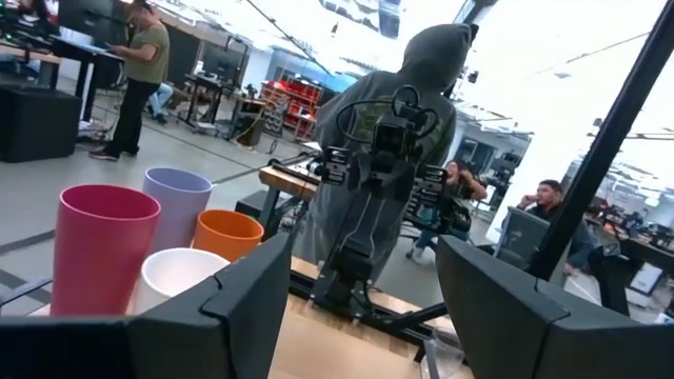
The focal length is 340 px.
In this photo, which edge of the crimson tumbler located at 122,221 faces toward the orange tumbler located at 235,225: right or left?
right
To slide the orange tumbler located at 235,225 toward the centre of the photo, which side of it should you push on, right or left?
left
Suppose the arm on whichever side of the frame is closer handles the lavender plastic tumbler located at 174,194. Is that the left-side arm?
yes
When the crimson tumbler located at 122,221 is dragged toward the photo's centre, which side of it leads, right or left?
right
